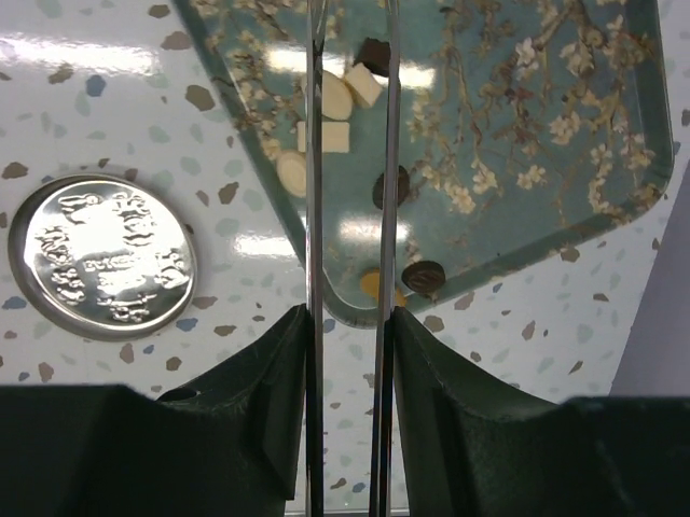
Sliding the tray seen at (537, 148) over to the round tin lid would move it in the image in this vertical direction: down.
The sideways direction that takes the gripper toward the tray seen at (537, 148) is right.
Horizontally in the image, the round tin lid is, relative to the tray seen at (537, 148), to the left.
